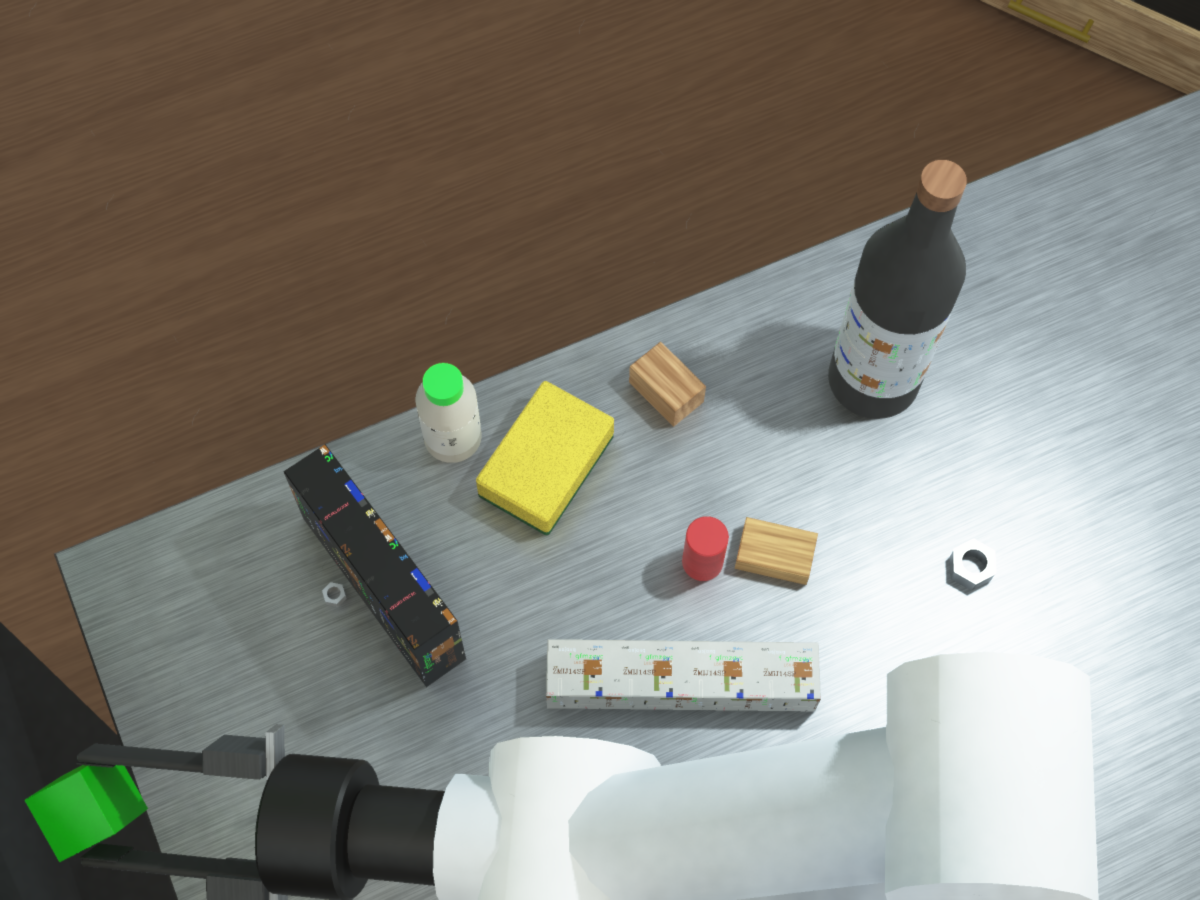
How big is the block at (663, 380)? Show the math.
Real size ≈ 6.1 cm
Endpoints: (640, 357), (693, 410)
Size in the image = √((693 - 640)² + (410 - 357)²) = 75 px
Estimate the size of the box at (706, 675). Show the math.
Real size ≈ 20.2 cm
Endpoints: (547, 673), (819, 677)
Size in the image = √((819 - 547)² + (677 - 673)²) = 272 px
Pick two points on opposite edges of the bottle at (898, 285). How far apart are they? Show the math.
Real size ≈ 7.4 cm
Endpoints: (857, 269), (953, 307)
Size in the image = √((953 - 857)² + (307 - 269)²) = 103 px
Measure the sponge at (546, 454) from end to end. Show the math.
Real size ≈ 10.7 cm
Endpoints: (508, 513), (581, 401)
Size in the image = √((581 - 508)² + (513 - 401)²) = 134 px
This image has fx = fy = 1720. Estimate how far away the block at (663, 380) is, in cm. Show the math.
Depth = focal length × real size / size in the image = 1720 × 6.1 / 75 = 139.9 cm
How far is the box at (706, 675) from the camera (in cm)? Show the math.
Depth = focal length × real size / size in the image = 1720 × 20.2 / 272 = 127.7 cm
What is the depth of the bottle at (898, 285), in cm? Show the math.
Depth = focal length × real size / size in the image = 1720 × 7.4 / 103 = 123.6 cm
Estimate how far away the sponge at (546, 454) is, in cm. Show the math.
Depth = focal length × real size / size in the image = 1720 × 10.7 / 134 = 137.3 cm
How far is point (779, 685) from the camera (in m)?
1.270
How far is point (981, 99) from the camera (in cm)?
238.2
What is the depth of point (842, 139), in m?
2.354
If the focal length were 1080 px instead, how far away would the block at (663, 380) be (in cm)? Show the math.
Depth = focal length × real size / size in the image = 1080 × 6.1 / 75 = 87.8 cm
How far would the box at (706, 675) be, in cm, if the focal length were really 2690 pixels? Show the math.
Depth = focal length × real size / size in the image = 2690 × 20.2 / 272 = 199.8 cm
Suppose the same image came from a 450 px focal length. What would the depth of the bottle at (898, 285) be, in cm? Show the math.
Depth = focal length × real size / size in the image = 450 × 7.4 / 103 = 32.3 cm
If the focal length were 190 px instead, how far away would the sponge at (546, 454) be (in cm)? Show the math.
Depth = focal length × real size / size in the image = 190 × 10.7 / 134 = 15.2 cm
